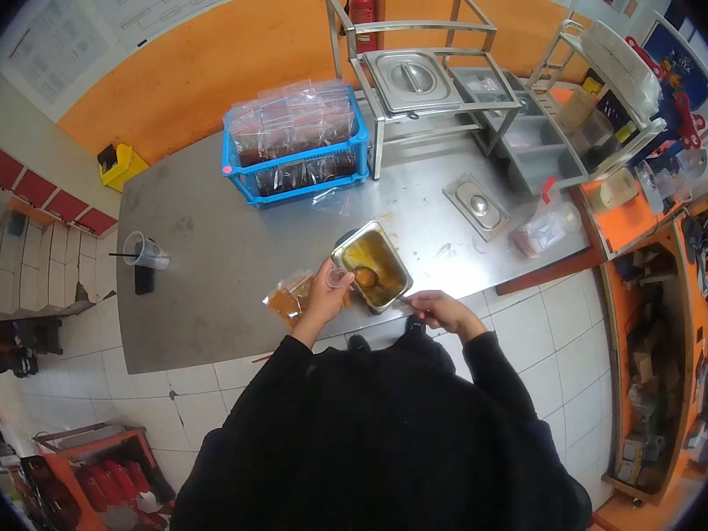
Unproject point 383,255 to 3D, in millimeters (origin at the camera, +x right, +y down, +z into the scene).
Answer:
(65, -23, 613)

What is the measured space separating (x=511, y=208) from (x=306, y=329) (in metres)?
0.611

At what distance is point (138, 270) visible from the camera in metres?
0.630

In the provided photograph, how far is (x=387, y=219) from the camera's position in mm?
652

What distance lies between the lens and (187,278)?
2.143 feet

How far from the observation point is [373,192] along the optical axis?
26.80 inches

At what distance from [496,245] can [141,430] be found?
7.225 feet

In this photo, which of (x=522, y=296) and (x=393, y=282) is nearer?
(x=393, y=282)

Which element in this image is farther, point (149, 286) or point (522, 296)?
point (522, 296)

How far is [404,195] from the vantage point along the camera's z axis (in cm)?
66.2

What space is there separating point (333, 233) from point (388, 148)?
34.2 cm

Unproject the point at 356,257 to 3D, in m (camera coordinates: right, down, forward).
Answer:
(0.006, -0.017, 0.588)

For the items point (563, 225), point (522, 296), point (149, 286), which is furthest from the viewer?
point (522, 296)

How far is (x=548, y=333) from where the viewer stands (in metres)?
1.290

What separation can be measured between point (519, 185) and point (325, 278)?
0.614 m

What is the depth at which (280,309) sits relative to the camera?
1.980 ft

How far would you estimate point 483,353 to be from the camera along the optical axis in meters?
0.379

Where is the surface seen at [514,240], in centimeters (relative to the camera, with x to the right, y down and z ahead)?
(41.1, -6.2, 61.0)

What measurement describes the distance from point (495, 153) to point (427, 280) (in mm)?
410

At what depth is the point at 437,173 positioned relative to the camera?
0.668m

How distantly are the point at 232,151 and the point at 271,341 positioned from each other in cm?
42.6

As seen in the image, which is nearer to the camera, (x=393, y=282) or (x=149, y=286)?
(x=393, y=282)

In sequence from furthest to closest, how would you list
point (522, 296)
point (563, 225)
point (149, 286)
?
point (522, 296) > point (149, 286) > point (563, 225)
